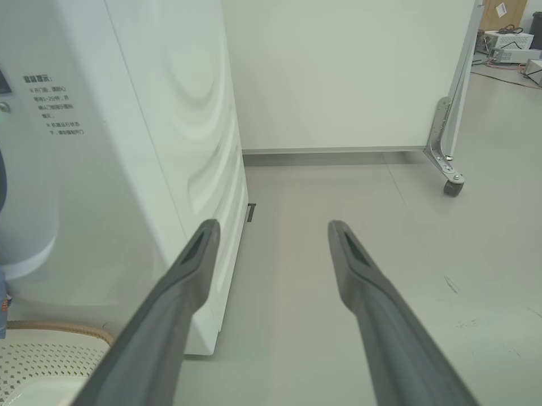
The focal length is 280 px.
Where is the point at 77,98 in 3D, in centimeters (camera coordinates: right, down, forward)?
(-13.9, -7.5, 19.1)

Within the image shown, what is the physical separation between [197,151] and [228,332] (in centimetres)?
33.6

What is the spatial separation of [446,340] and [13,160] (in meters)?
0.655

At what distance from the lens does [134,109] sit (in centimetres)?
23.6

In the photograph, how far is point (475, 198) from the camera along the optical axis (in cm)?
78.3

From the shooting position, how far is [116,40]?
209 mm

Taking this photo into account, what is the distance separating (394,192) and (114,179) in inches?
30.68

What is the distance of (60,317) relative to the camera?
1.258ft

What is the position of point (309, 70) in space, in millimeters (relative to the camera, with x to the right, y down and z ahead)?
(104, -367, 761)

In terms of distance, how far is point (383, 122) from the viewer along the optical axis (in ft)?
2.787

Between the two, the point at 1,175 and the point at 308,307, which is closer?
the point at 1,175

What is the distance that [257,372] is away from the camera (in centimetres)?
45.3

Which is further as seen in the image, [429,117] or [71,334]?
[429,117]

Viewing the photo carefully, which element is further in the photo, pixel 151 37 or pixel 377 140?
pixel 377 140

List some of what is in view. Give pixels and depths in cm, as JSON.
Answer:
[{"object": "caster", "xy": [449, 186], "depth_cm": 79.3}]

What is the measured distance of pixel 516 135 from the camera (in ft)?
3.540

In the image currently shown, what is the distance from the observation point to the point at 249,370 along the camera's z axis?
1.498 ft

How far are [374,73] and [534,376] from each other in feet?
2.388
